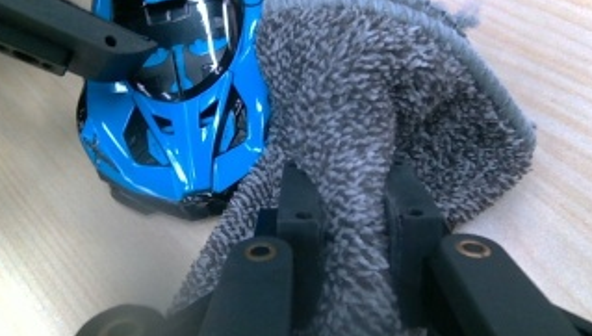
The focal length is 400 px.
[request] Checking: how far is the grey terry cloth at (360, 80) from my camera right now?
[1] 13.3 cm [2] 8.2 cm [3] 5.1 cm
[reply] [2]
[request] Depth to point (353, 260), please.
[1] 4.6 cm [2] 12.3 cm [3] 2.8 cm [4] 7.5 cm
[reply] [4]
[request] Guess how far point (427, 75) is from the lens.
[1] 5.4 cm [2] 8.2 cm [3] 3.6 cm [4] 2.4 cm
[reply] [2]
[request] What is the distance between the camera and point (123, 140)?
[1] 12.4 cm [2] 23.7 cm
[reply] [1]
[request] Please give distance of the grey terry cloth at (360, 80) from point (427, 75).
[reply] 1.4 cm.
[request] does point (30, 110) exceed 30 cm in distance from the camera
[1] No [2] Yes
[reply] [1]
